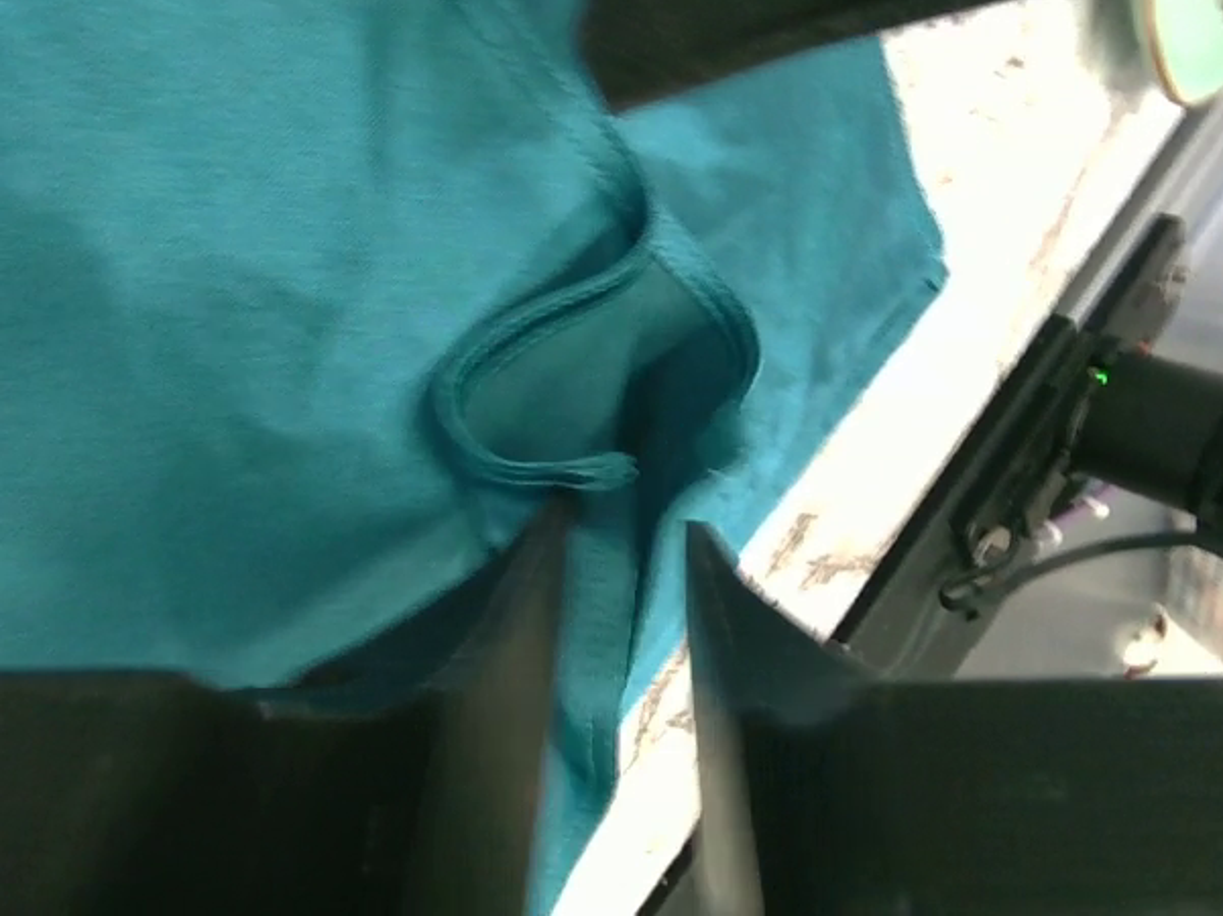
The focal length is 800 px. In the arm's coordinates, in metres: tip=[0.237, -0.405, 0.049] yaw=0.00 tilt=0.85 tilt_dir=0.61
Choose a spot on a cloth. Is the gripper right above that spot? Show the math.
Cloth: at (355, 290)
Where the gripper would land: (546, 493)
Gap right in the image ≈ -0.032 m
Gap up in the image ≈ 0.048 m
Image right, in the arm's axes = (cos(yaw), sin(yaw)) = (cos(0.00), sin(0.00)) = (1.000, 0.000)
Image up, in the arm's axes = (-sin(yaw), cos(yaw)) = (0.000, 1.000)
Move = gap right * image right + gap up * image up = -0.032 * (1.000, 0.000) + 0.048 * (0.000, 1.000) = (-0.032, 0.048) m
Goal = tip + move = (0.237, -0.405) + (-0.032, 0.048) = (0.205, -0.357) m
Distance to move = sqrt((-0.032)^2 + 0.048^2) = 0.058 m
Lined up (within 0.02 m)? 0.058 >= 0.02, so no
